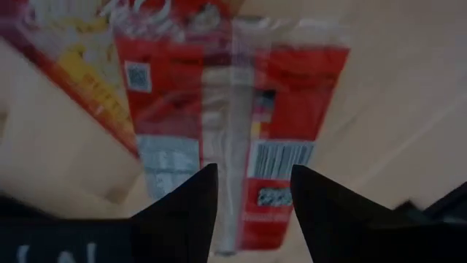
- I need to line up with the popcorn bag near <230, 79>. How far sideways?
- Left 1.2 centimeters.
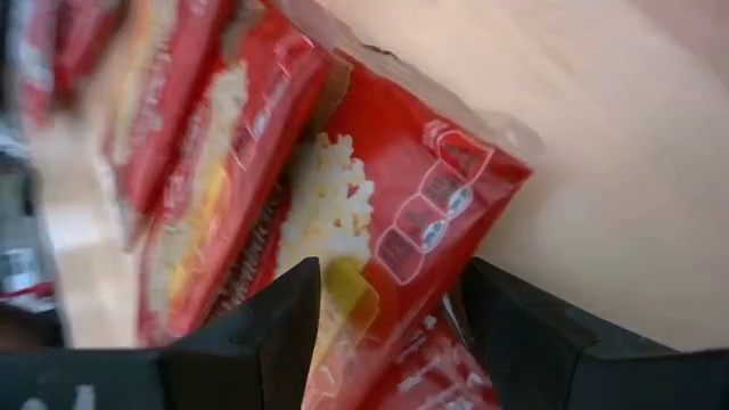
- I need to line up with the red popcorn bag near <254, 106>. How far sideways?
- Left 4.8 centimeters.
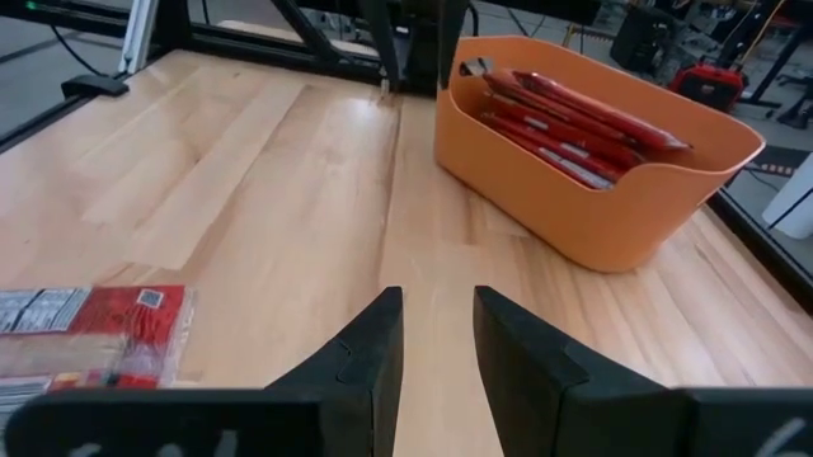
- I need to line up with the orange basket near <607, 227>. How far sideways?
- Right 15.0 centimeters.
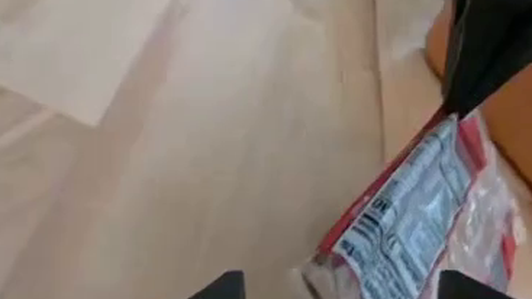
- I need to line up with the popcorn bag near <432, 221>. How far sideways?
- Right 3.9 centimeters.
